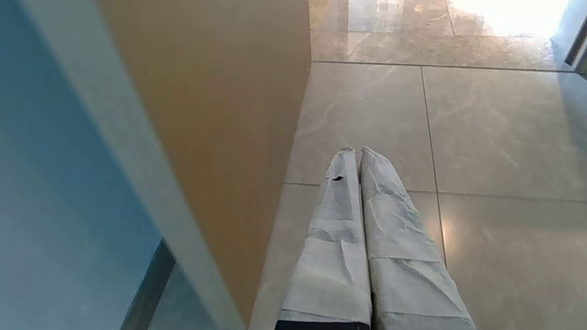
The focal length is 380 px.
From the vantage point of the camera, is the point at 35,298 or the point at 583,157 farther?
the point at 583,157

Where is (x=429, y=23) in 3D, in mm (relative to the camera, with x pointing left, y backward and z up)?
(-591, -1623, 612)

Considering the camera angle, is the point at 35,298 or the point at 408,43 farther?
the point at 408,43

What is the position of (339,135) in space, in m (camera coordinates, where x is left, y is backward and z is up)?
(-0.139, -1.143, 0.088)

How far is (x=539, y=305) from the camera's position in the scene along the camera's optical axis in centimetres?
72.3

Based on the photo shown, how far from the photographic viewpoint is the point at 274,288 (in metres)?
0.806

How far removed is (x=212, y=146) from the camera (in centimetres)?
51.8

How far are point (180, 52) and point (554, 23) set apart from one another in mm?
1760

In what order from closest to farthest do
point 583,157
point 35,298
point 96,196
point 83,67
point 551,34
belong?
point 83,67 < point 35,298 < point 96,196 < point 583,157 < point 551,34

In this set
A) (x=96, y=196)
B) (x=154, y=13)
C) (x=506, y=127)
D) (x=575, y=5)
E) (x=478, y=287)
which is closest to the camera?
(x=154, y=13)

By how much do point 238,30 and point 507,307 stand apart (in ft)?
2.399

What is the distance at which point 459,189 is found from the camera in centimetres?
95.5

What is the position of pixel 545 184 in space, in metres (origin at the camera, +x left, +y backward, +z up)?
(-0.663, -0.944, -0.051)

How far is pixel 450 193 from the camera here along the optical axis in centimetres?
95.1

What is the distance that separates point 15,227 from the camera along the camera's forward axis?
1.598ft

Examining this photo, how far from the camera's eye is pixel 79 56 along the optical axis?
1.057ft

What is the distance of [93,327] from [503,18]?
72.24 inches

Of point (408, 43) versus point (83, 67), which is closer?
point (83, 67)

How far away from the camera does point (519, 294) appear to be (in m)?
0.745

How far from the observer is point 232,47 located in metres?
0.576

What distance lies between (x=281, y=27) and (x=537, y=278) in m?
0.807

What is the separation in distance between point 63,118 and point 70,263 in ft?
0.700

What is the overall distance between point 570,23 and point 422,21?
55.4cm
